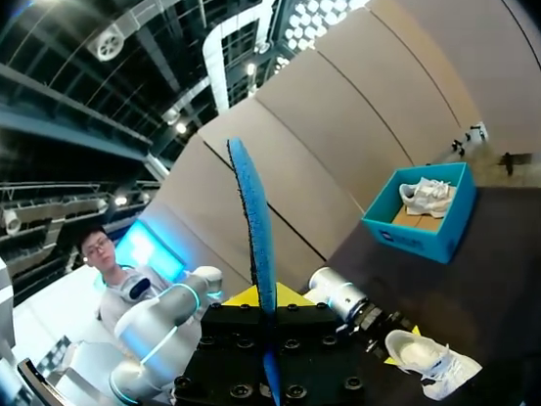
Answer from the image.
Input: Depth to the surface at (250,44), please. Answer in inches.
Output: 207
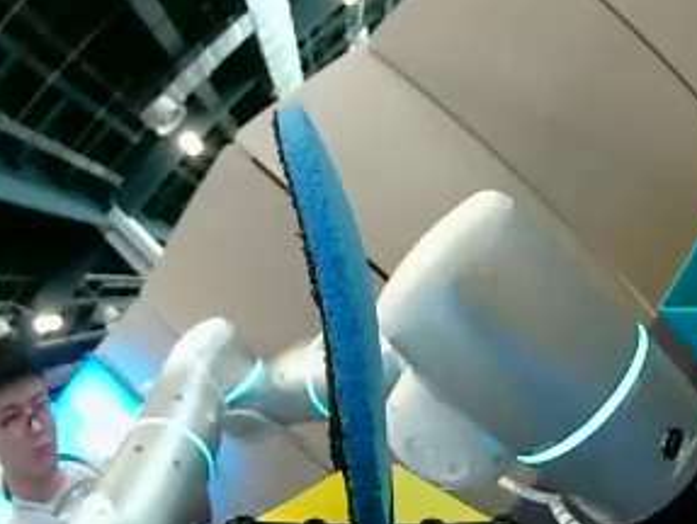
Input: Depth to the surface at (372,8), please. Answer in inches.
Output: 287
